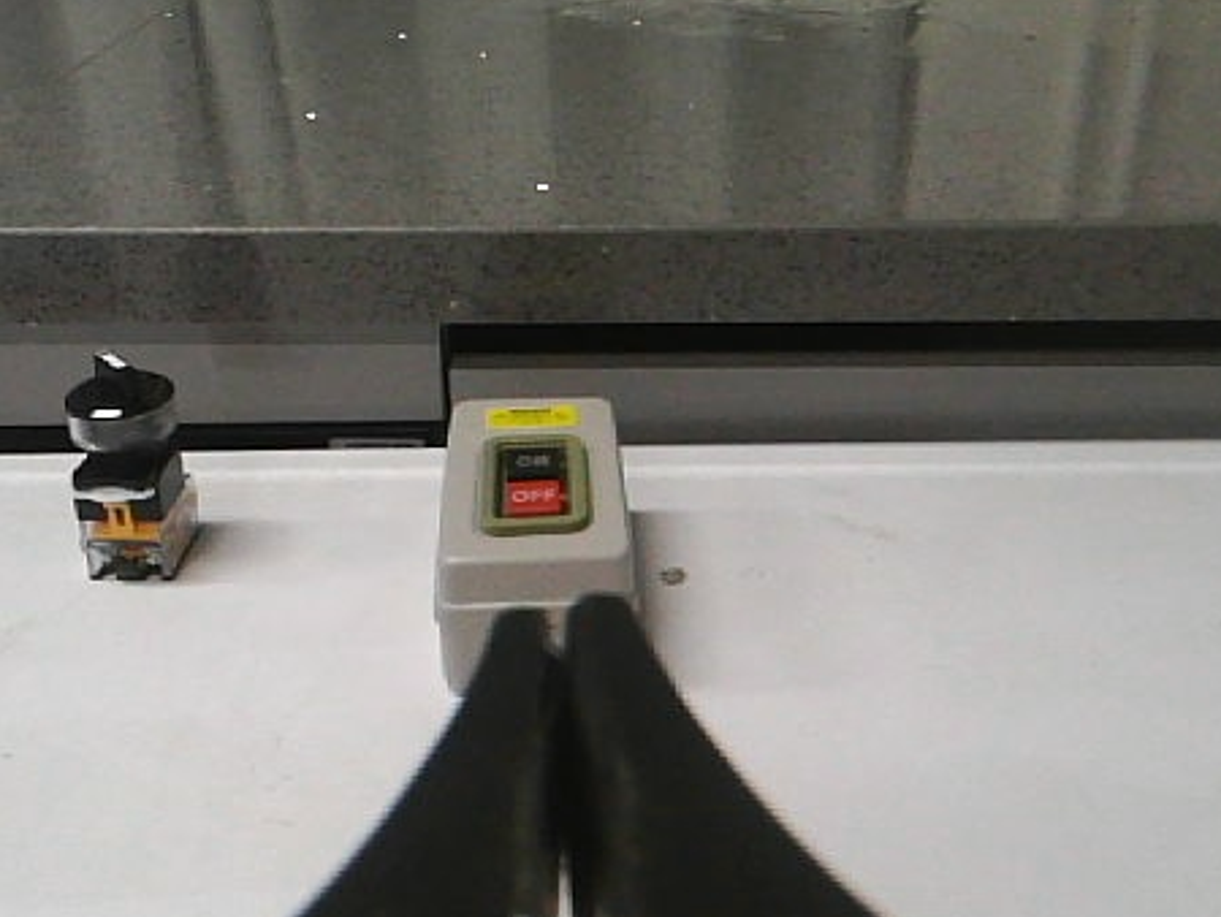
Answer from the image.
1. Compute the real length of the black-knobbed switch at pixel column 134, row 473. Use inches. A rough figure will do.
Estimated 3 in.
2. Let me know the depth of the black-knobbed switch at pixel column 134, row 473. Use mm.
I'd estimate 435 mm.
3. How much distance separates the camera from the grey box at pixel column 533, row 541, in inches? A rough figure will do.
I'd estimate 15 in.
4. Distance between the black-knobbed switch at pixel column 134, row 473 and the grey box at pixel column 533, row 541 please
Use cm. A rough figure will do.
Approximately 14 cm.
